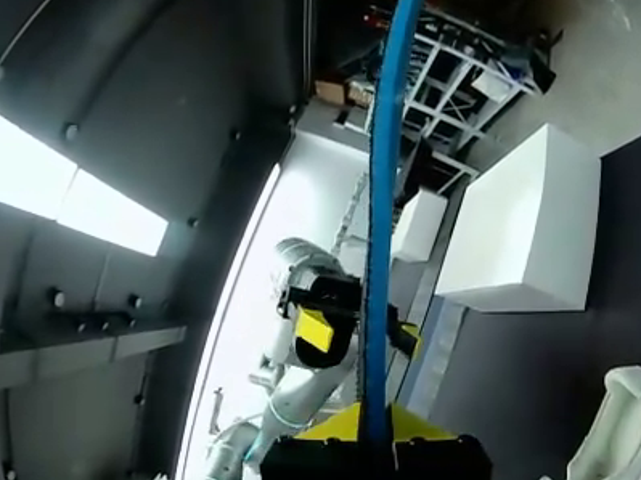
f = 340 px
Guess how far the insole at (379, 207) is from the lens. I'd estimate 0.09 meters.
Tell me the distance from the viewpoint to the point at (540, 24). It's 2.82 meters away.
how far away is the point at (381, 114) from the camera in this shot Roughly 0.09 meters from the viewpoint.
